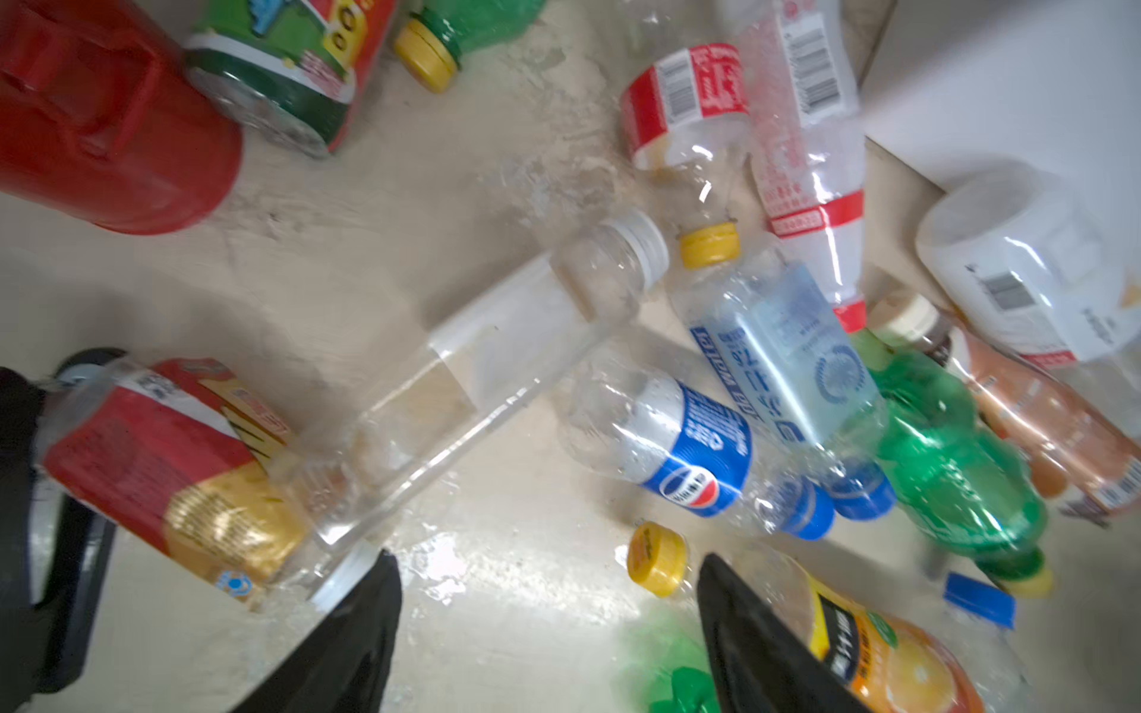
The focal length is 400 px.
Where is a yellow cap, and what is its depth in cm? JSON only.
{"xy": [422, 50], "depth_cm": 19.8}
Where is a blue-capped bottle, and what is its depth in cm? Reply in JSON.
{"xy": [755, 310], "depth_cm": 20.0}
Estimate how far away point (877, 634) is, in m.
0.211
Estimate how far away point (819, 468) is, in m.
0.214
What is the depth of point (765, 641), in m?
0.068
